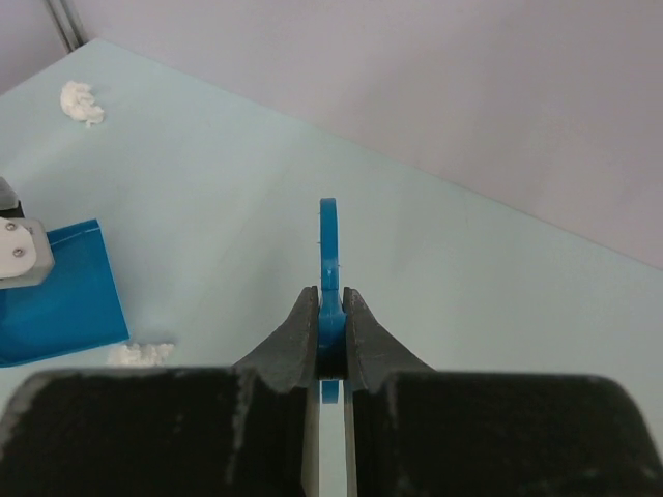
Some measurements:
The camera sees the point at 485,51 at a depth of 44.7 cm.
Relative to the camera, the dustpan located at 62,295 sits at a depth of 38.4 cm.
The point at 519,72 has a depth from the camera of 44.8 cm.
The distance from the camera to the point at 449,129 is 53.7 cm.
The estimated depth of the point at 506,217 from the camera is 56.4 cm.
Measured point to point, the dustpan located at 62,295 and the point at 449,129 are 48.5 cm apart.
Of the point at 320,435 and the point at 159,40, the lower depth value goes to the point at 320,435.
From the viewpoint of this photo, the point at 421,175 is 59.3 cm away.
